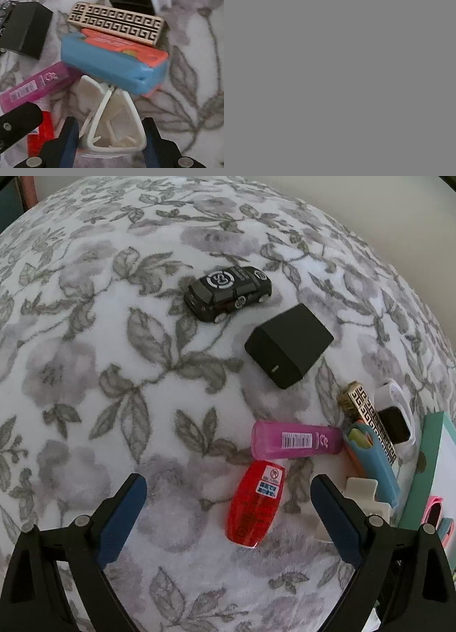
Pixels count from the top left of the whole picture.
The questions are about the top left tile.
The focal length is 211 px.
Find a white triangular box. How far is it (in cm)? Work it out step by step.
Location: (113, 123)
Edges: (106, 83), (113, 157)
Size in pixels = √((113 − 106)² + (157 − 83)²) = 74 px
Physical size ≈ 4.1 cm
Depth = focal length × physical size / size in pixels = 211 × 4.1 / 74 = 11.7 cm
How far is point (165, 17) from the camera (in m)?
0.14
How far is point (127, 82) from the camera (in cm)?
10.8
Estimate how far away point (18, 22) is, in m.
0.19
